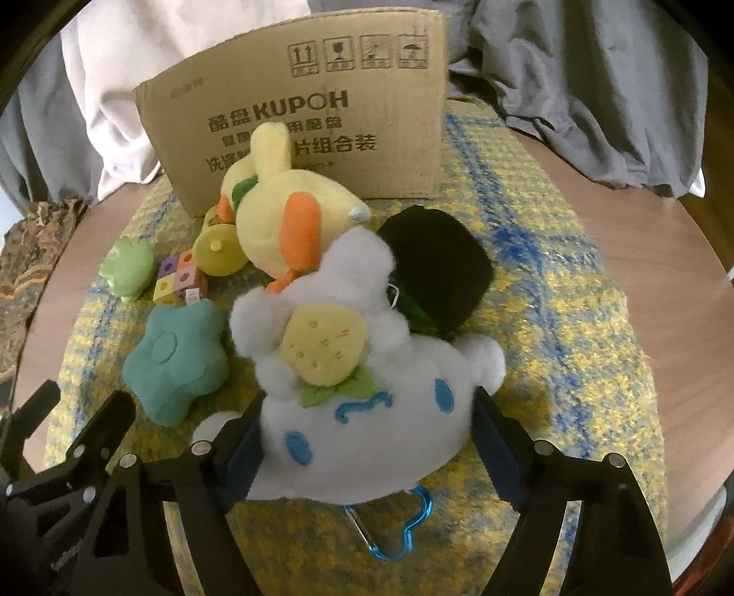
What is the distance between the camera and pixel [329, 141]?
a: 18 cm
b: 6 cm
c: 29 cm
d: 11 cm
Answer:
a
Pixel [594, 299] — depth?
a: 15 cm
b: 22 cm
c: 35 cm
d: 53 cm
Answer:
a
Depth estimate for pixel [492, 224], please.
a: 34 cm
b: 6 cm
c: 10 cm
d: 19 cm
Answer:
d
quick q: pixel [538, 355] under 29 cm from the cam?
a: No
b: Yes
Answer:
b
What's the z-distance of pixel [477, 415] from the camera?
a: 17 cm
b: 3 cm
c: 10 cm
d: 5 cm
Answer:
c
